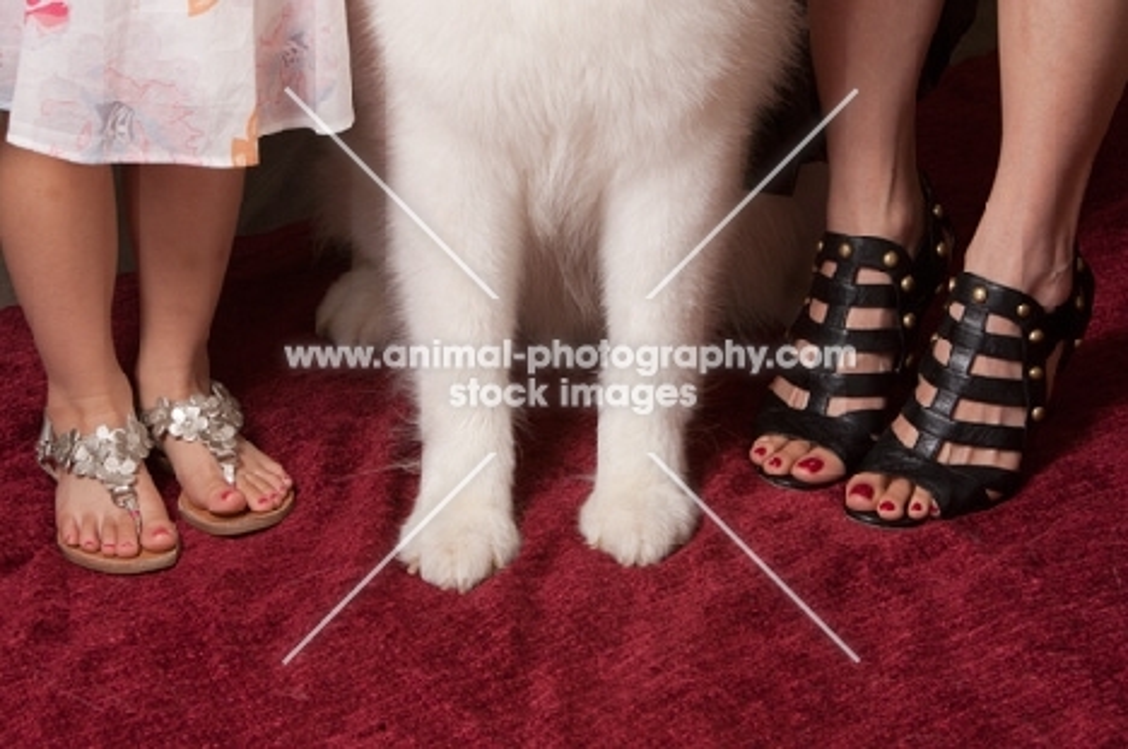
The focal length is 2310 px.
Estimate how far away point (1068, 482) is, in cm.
137.1
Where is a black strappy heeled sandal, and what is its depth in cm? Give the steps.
Location: (878, 340)
Opposite edges: (784, 487), (929, 186)
Apparent span = √((929 − 784)² + (487 − 186)²) = 334 px
Physical span ≈ 20.5 cm
Distance from the camera = focal length × physical span / apparent span = 2310 × 20.5 / 334 = 141.8 cm
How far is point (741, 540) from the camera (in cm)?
133.0
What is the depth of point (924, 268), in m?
1.445
